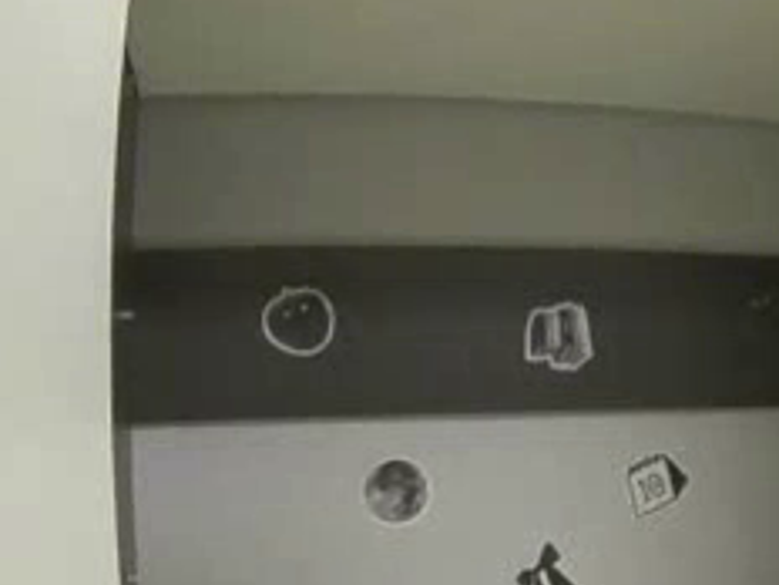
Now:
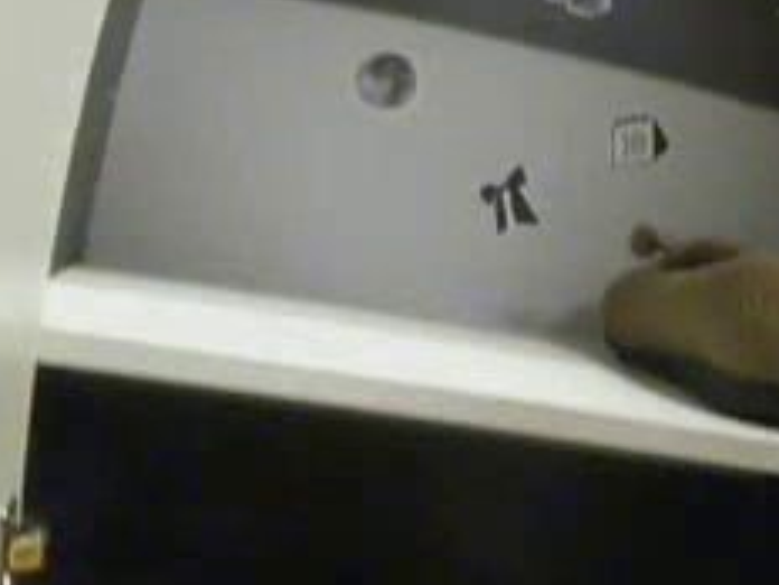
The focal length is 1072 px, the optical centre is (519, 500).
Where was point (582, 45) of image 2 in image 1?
[575, 399]
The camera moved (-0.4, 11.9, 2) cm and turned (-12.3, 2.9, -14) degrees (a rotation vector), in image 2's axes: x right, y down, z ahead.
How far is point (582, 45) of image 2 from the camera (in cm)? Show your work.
Match in image 1: (575, 399)
Lens distortion: too large to triangulate
Depth by eye ≈ 63.8 cm
